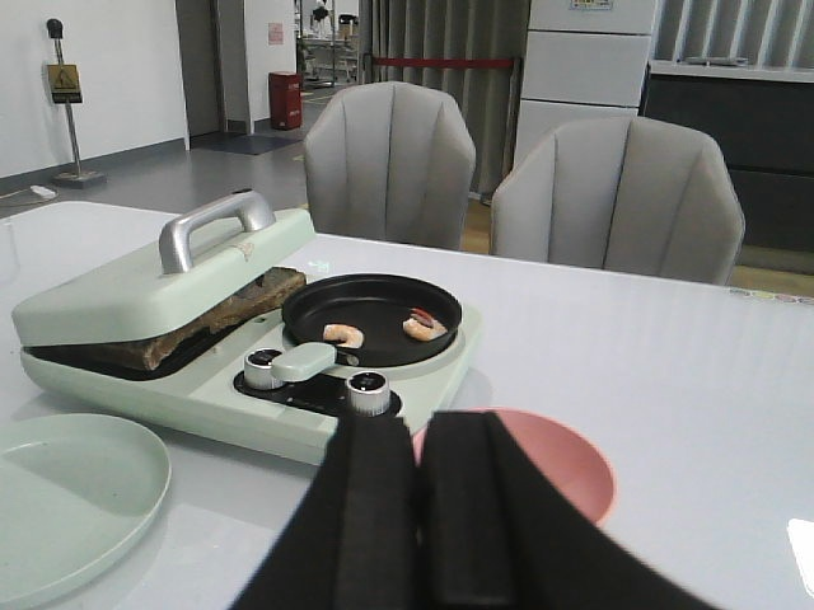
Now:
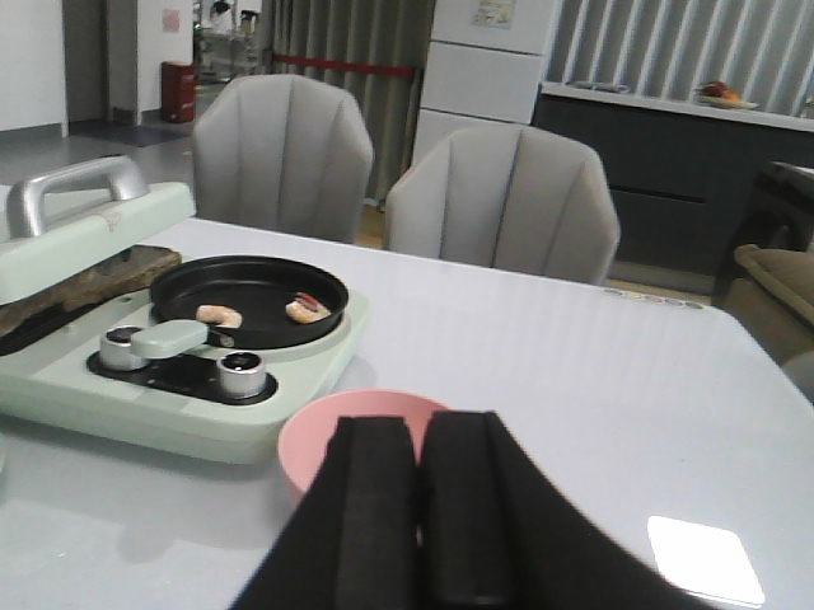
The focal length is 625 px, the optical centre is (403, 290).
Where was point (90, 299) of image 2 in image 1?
[231, 321]
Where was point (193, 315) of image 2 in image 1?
[321, 335]
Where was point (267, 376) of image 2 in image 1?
[391, 395]
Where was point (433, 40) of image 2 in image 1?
[531, 29]
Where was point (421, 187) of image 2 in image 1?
[526, 187]
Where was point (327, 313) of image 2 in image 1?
[443, 329]
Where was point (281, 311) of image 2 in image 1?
[399, 329]
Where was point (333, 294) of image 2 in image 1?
[447, 309]
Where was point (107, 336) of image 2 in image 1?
[249, 358]
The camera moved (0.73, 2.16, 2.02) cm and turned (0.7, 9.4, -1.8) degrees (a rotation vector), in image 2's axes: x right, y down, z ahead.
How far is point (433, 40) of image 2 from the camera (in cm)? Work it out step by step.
Same point in image 1: (531, 29)
Lens distortion: small
Without the rotation = (531, 29) rotated by (-0.7, -9.4, 1.8) degrees = (434, 46)
Shift in y = 46 − 40 = 6 px, too small to triangulate
Depth by eye ≈ 315.0 cm
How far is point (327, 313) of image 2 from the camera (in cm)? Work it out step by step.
Same point in image 1: (443, 329)
Lens distortion: small
Without the rotation = (443, 329) rotated by (-0.7, -9.4, 1.8) degrees = (339, 336)
Shift in y = 336 − 313 = 23 px
Pixels from centre = 336 − 290 = 46 px
Depth = (focal length × move down − pixels from centre × move ahead) ÷ shift = (625 × 2.16 − 46 × 2.02) ÷ 23 = (1350 − 92.92) ÷ 23 = 1257.08 ÷ 23 = 54.7 cm
